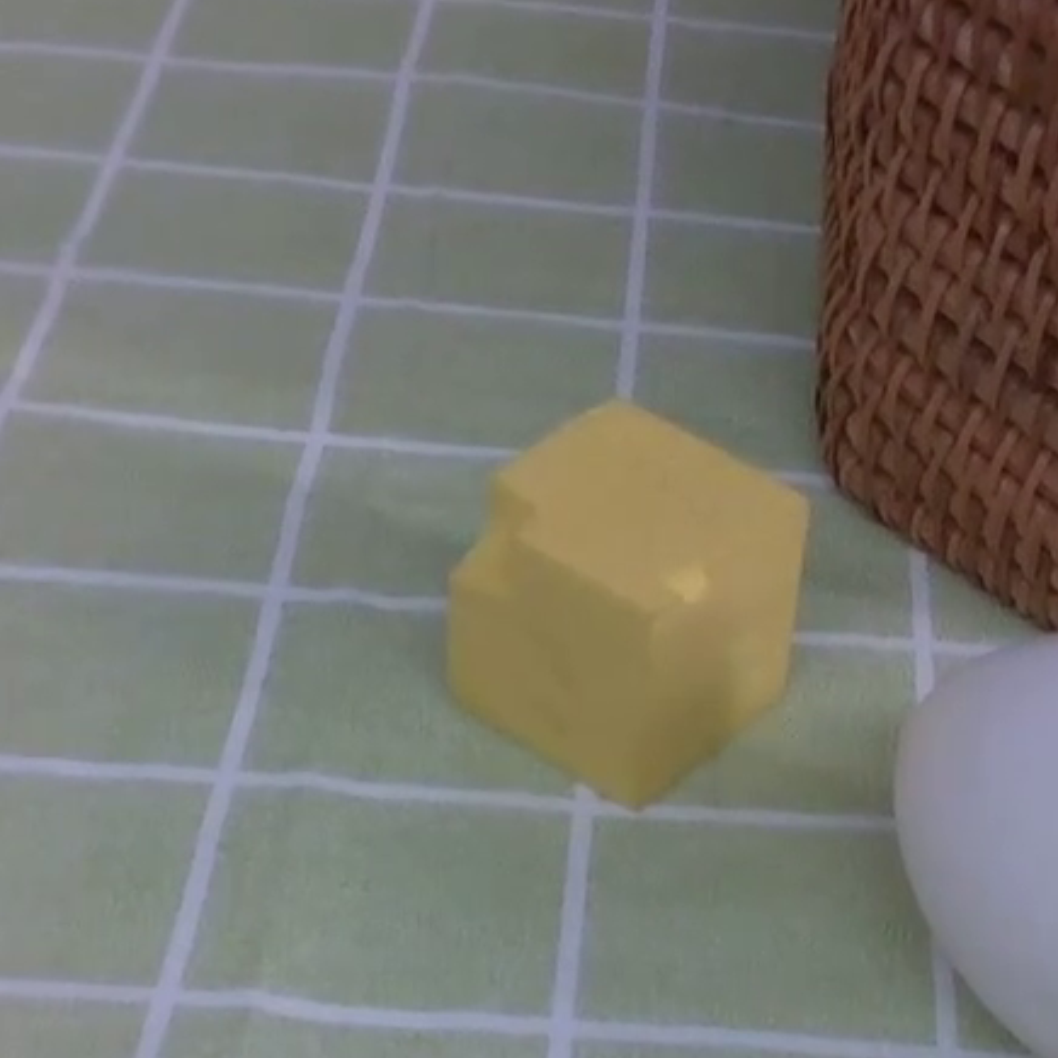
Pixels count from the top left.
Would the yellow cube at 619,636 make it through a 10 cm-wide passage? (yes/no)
yes
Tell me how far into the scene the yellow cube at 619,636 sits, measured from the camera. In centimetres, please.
27 cm
